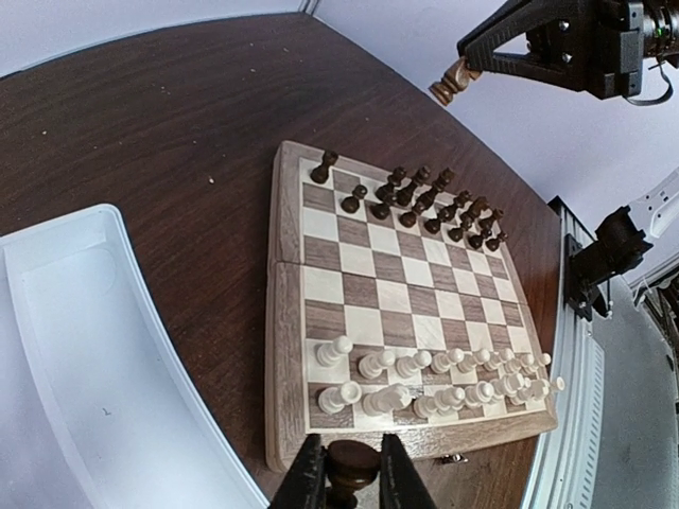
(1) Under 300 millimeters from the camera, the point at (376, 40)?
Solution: no
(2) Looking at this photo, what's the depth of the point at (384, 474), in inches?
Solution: 3.0
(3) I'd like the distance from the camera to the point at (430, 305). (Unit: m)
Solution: 0.301
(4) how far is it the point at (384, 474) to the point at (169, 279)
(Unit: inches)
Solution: 8.4
